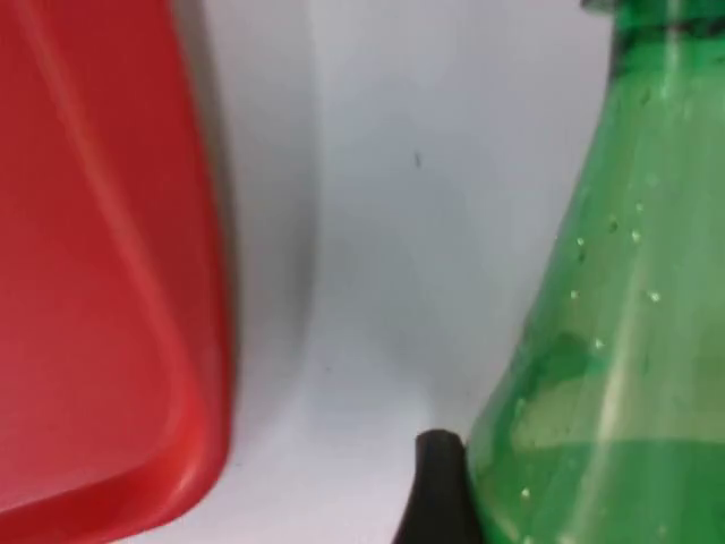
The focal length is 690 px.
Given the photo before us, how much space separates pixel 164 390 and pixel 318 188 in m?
0.06

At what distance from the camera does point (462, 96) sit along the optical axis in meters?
0.14

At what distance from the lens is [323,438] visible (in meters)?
0.16

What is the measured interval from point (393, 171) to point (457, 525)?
3.40 inches

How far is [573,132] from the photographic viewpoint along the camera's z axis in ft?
0.47

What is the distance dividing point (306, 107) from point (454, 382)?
0.07 metres

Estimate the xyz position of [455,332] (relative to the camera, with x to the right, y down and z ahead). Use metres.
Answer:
(0.021, 0.009, 0.154)

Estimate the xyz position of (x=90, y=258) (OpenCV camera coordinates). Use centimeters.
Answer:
(-6.0, -0.7, 15.5)

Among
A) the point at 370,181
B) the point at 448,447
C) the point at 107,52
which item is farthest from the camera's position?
the point at 370,181

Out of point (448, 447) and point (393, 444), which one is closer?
point (448, 447)

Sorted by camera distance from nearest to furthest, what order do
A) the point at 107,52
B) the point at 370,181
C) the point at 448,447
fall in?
the point at 448,447 < the point at 107,52 < the point at 370,181

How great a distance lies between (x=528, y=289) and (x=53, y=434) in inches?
4.46

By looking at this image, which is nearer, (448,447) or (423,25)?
(448,447)

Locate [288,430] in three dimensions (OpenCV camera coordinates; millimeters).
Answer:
(-17, 32, 161)

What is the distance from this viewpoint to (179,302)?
137 mm

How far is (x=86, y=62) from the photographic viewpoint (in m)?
0.13

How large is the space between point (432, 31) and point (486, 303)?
58mm

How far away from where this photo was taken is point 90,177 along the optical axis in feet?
0.49

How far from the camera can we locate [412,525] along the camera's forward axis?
0.08m

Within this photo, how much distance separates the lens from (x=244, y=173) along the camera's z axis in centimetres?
15.1

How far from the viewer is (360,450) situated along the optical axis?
0.527ft

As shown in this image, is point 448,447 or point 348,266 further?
point 348,266

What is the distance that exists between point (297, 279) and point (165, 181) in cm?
3.8
